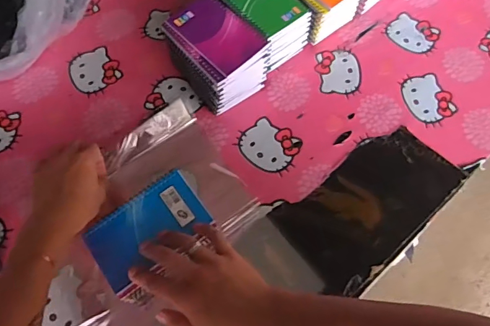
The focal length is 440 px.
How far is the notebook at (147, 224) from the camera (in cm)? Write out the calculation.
Edges: (97, 265), (198, 196)
True size ≈ 14.5 cm
Size in pixels = √((198 − 97)² + (265 − 196)²) = 122 px
Depth = focal length × true size ÷ size in pixels = 440 × 14.5 ÷ 122 = 52.3 cm
